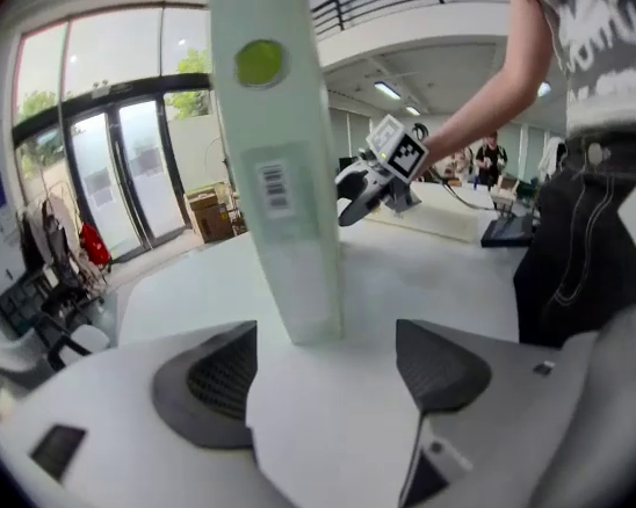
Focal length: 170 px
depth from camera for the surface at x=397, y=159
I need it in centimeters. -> About 21 cm.
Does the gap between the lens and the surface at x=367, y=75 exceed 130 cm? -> Yes.
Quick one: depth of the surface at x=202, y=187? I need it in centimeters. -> About 265 cm.
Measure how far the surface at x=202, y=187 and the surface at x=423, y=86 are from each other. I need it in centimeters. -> About 546 cm.
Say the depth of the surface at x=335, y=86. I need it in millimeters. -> About 3100 mm.
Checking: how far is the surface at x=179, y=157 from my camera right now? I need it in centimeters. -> About 219 cm.
